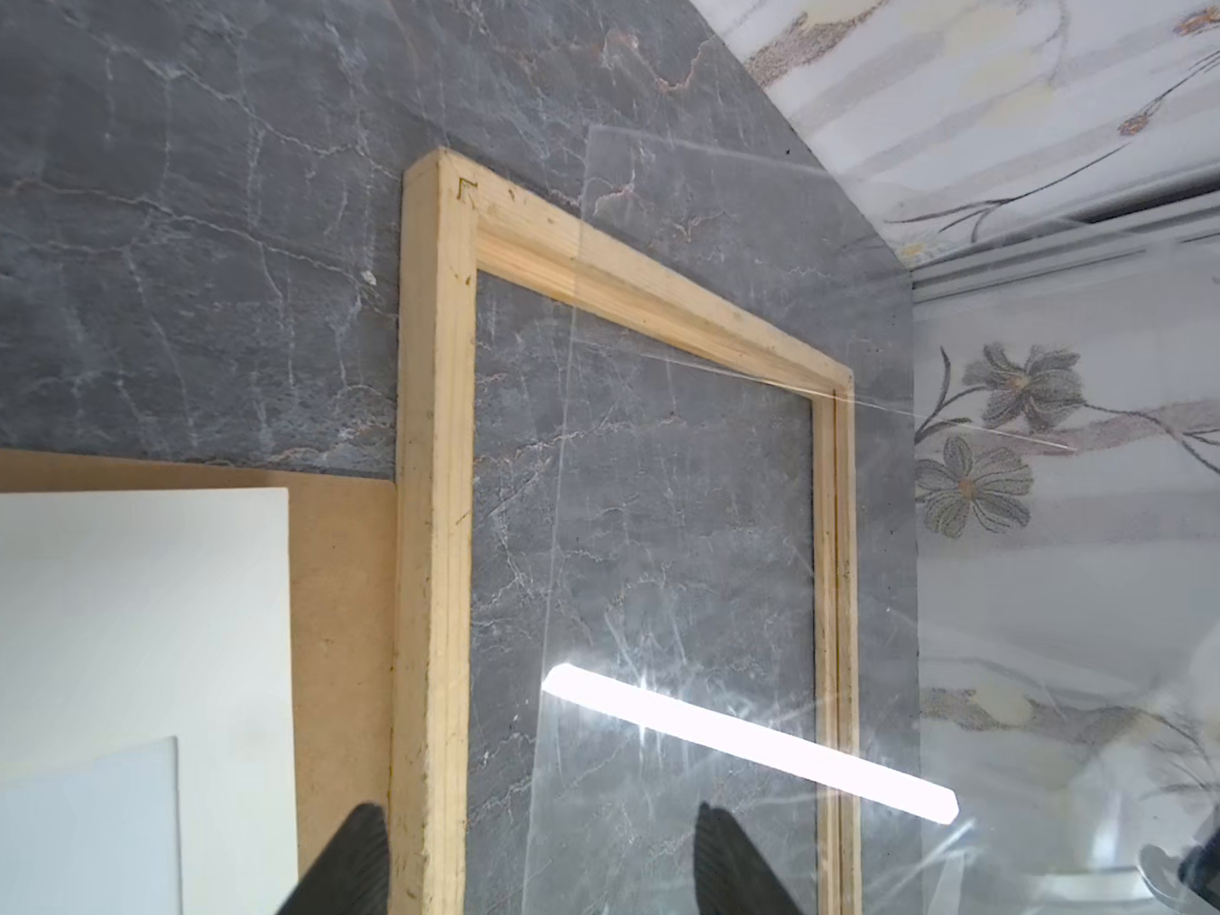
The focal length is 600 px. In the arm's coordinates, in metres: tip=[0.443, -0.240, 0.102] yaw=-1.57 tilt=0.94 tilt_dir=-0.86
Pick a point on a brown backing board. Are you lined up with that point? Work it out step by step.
Brown backing board: at (354, 672)
Where the gripper would land if lowered vertically: (293, 726)
Gap right in the picture ≈ 0.017 m
Gap up in the picture ≈ 0.010 m
Picture right, in the arm's axes = (cos(yaw), sin(yaw)) = (cos(-1.57), sin(-1.57)) = (0.001, -1.000)
Picture up, in the arm's axes = (-sin(yaw), cos(yaw)) = (1.000, 0.001)
Move = gap right · picture right + gap up · picture up = 0.017 · (0.001, -1.000) + 0.010 · (1.000, 0.001) = (0.010, -0.017) m
Goal = tip + move = (0.443, -0.240) + (0.010, -0.017) = (0.453, -0.257) m
Distance to move = √(0.010² + (-0.017)²) = 0.01972 m
Lined up (within 0.02 m)? 0.01972 < 0.02, so yes
